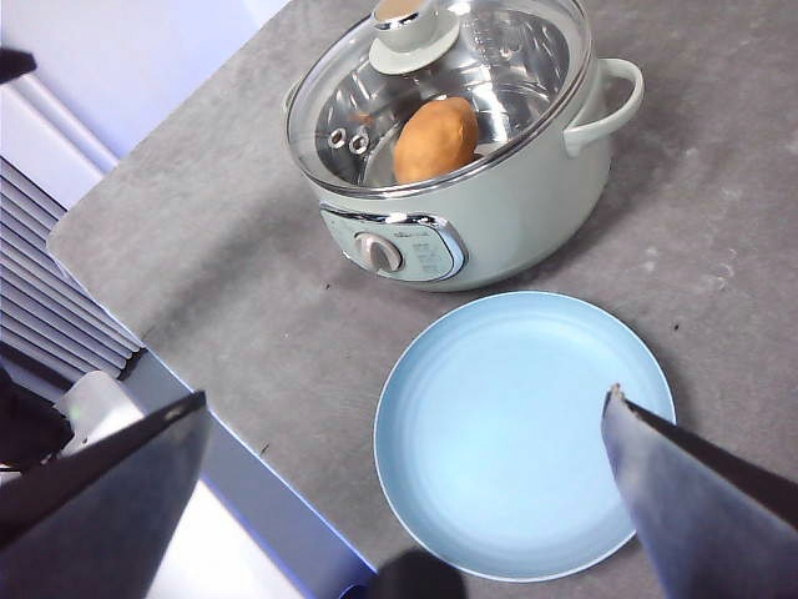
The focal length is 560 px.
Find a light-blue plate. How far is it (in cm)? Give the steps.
Pixel: (494, 471)
Edges: (468, 570), (567, 297)
Size in pixels = √((567 − 468)² + (570 − 297)²) = 290 px
Physical size ≈ 19.7 cm
Distance from the camera = focal length × physical size ÷ size in pixels = 560 × 19.7 ÷ 290 = 38.0 cm
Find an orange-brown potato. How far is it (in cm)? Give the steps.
Pixel: (437, 144)
Edges: (395, 146), (476, 131)
Size in pixels = √((476 − 395)² + (146 − 131)²) = 82 px
Physical size ≈ 6.9 cm
Distance from the camera = focal length × physical size ÷ size in pixels = 560 × 6.9 ÷ 82 = 47.1 cm
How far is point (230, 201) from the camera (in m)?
0.676
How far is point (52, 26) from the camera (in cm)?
121.0
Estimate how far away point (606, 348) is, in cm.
39.6
